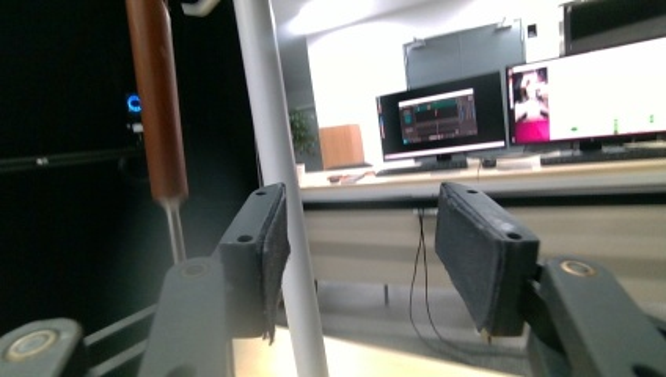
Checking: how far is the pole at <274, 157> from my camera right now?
0.18 m
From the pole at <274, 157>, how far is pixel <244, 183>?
1.29 m
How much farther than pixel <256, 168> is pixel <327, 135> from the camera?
3.10 m
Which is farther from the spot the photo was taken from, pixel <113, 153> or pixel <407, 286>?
pixel <407, 286>
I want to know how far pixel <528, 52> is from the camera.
3.59 m
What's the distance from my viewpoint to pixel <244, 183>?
1.42 m
